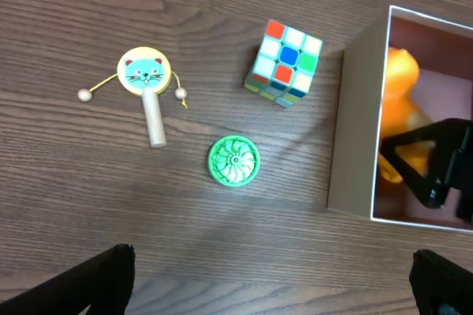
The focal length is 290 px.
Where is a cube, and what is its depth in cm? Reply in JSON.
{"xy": [279, 77], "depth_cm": 26.3}
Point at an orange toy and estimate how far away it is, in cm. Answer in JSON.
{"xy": [405, 117], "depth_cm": 28.3}
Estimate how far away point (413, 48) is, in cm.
31.1
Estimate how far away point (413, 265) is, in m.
0.10
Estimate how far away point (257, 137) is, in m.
0.31
